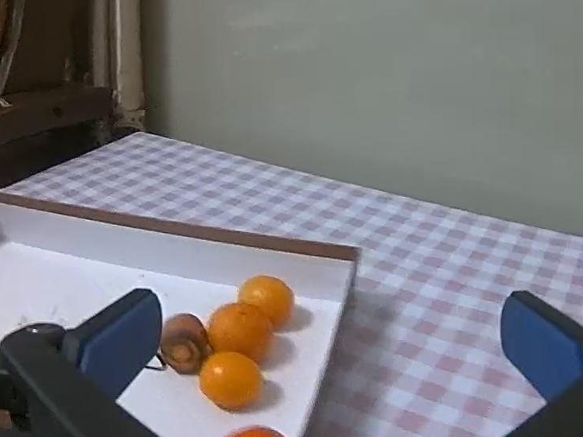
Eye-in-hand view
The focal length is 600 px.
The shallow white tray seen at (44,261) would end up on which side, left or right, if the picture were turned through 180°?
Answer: right
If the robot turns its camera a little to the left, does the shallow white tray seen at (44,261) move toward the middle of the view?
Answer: yes
